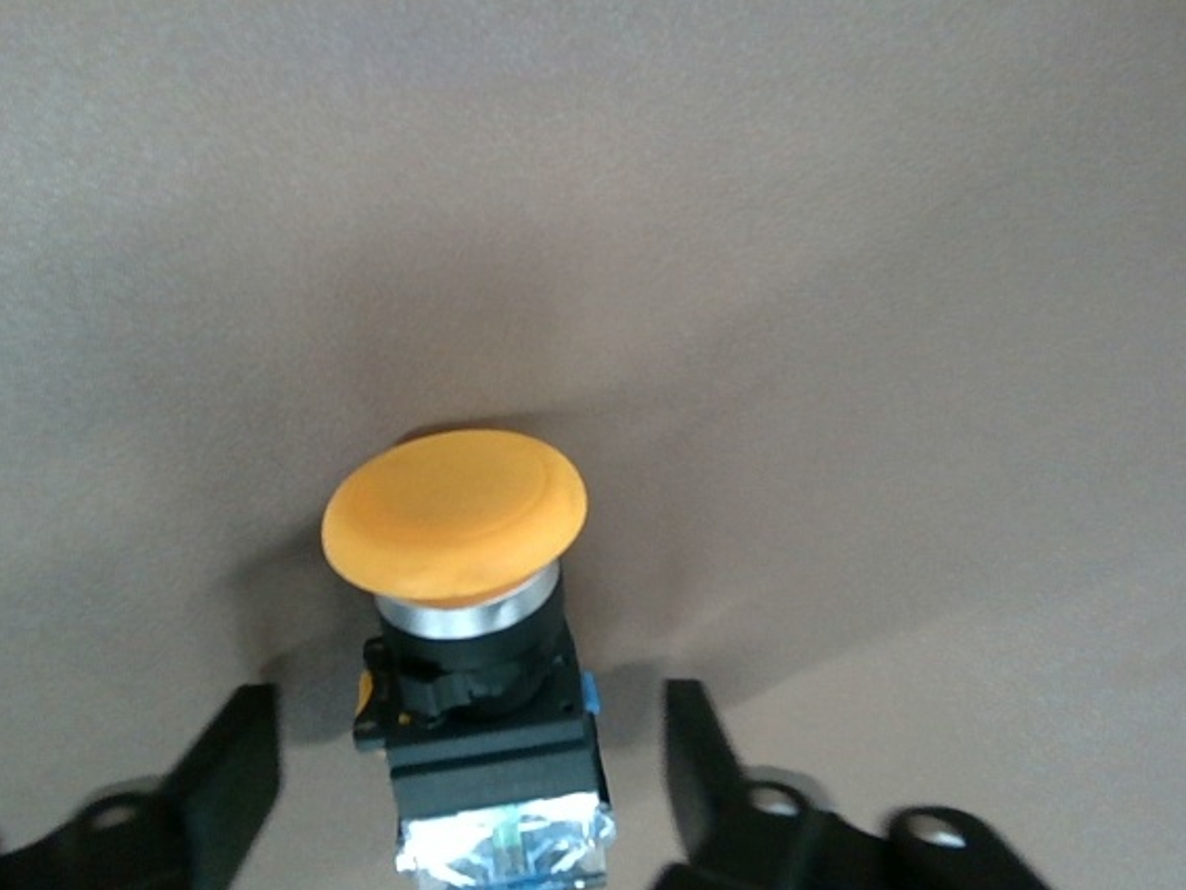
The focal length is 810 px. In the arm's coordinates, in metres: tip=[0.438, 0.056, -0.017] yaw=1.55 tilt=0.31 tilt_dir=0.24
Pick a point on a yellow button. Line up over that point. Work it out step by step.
Yellow button: at (454, 544)
Spot straight below the gripper: (473, 712)
Offset right in the picture ~ -0.001 m
Offset up in the picture ~ 0.059 m
Picture right, in the arm's axes = (cos(yaw), sin(yaw)) = (cos(1.55), sin(1.55)) = (0.021, 1.000)
Picture up, in the arm's axes = (-sin(yaw), cos(yaw)) = (-1.000, 0.021)
Move = offset right * picture right + offset up * picture up = -0.001 * (0.021, 1.000) + 0.059 * (-1.000, 0.021) = (-0.059, 0.000) m
Goal = tip + move = (0.438, 0.056) + (-0.059, 0.000) = (0.379, 0.056) m
Distance to move = sqrt((-0.059)**2 + 0.000**2) = 0.059 m
Lined up before the move (within 0.02 m)? 0.059 >= 0.02, so no
